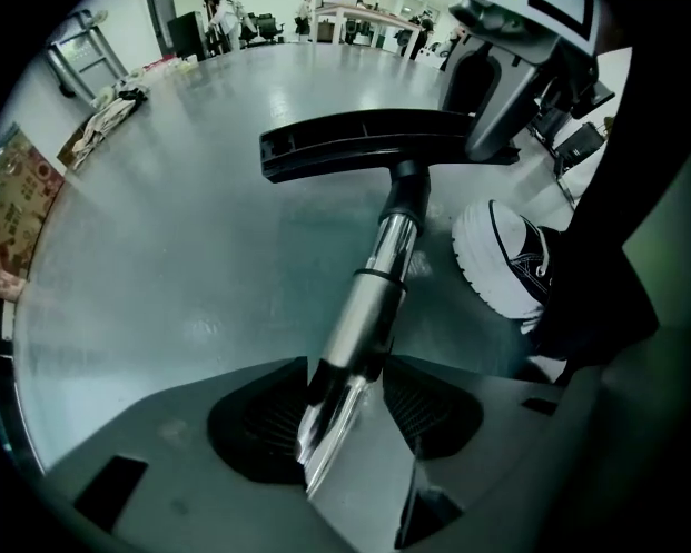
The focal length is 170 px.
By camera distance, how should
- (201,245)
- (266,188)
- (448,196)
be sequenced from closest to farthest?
(201,245), (266,188), (448,196)

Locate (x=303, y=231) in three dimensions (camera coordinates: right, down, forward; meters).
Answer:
(-0.044, -0.047, 0.172)

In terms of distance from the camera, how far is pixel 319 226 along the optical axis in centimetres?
17.7

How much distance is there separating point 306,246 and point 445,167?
0.267 metres

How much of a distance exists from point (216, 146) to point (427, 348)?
0.424m

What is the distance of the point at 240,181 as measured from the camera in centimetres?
18.1

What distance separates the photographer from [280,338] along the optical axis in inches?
5.76

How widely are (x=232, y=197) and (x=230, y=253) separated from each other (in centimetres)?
7.6

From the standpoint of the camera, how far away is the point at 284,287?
6.13 inches

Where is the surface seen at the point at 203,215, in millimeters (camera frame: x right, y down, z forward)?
(-174, -75, 164)

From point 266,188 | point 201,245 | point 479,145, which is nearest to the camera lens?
point 479,145

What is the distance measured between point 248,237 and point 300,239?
5.7 centimetres

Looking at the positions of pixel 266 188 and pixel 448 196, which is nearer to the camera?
pixel 266 188

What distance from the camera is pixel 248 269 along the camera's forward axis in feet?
0.512

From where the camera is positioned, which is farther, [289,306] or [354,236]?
[354,236]

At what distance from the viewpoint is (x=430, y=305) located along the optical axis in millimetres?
174

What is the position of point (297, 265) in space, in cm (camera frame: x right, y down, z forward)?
(-4.7, -1.1, 16.1)

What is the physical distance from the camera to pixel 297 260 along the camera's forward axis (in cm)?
16.3

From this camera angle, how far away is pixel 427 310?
0.566 ft

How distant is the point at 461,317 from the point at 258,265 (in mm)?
233

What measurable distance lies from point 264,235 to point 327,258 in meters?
0.072

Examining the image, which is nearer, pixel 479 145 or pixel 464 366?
pixel 479 145

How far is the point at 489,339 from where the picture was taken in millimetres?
172
